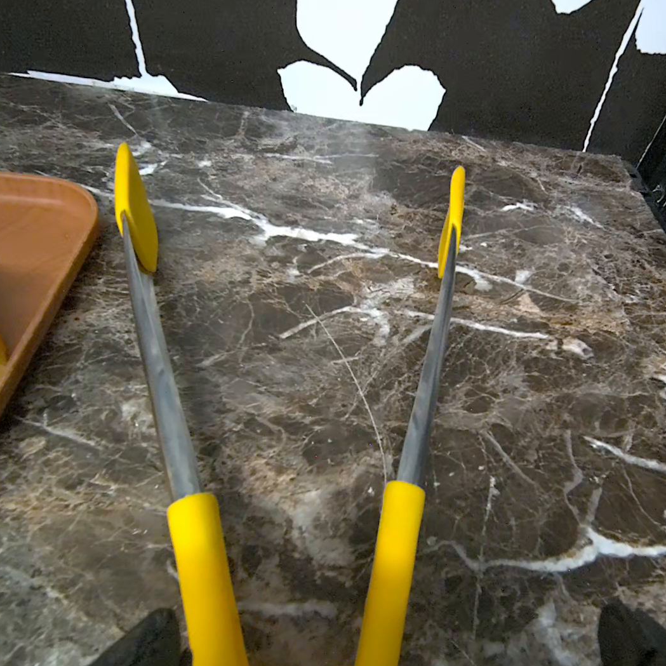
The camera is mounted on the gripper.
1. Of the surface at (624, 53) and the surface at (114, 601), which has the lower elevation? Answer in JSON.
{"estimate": "surface at (114, 601)"}
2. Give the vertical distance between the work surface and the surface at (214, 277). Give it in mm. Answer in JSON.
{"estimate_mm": 0}
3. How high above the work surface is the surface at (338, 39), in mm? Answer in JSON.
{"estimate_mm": 44}
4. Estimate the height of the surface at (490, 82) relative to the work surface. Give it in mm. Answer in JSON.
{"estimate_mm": 32}
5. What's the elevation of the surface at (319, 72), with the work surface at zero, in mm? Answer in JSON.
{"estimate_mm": 21}
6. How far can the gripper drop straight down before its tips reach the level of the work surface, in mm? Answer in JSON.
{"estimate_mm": 59}
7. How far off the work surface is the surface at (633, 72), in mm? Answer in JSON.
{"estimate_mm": 53}
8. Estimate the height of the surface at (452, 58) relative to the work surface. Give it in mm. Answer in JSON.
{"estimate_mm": 43}
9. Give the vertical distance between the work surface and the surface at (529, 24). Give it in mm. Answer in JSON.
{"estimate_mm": 71}
